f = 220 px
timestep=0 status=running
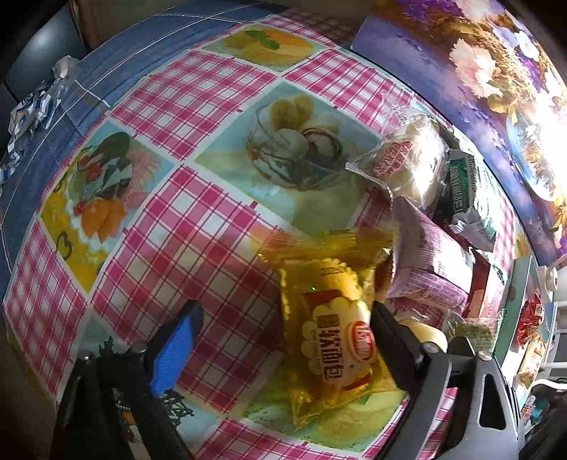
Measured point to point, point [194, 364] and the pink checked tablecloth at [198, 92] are 0.217m apart.
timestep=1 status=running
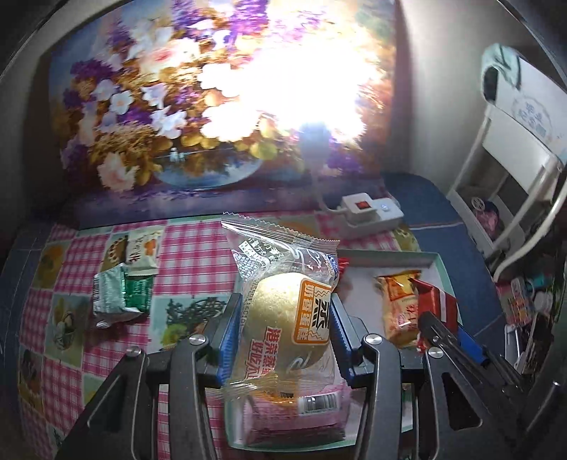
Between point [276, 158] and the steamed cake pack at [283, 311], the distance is 0.258m.
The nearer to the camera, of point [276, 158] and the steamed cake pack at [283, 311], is the steamed cake pack at [283, 311].
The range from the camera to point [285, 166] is 0.311m.
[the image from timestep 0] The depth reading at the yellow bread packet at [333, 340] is 0.086m.
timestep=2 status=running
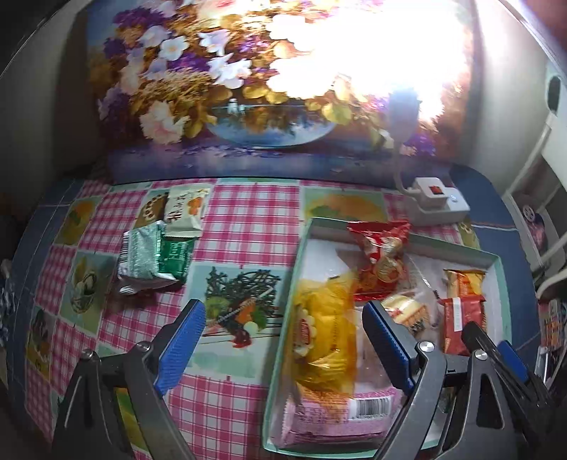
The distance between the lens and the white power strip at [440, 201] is 0.230m.
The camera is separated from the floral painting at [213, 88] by 0.219m.
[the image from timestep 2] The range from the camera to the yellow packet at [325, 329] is 0.153m.
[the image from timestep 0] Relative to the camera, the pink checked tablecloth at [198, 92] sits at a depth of 0.151m.
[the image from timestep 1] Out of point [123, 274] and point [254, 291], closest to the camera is point [254, 291].
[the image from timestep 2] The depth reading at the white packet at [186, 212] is 0.253m.
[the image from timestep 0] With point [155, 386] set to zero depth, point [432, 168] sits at 0.067m.
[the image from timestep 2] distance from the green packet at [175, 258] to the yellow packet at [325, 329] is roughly 0.168m
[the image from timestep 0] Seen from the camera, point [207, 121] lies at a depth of 0.146m.
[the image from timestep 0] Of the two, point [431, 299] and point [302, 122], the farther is point [302, 122].
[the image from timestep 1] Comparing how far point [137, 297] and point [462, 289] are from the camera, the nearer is point [137, 297].
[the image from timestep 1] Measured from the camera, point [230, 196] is 0.329m away.
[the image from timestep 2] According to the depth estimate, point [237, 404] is 0.162m from the camera.
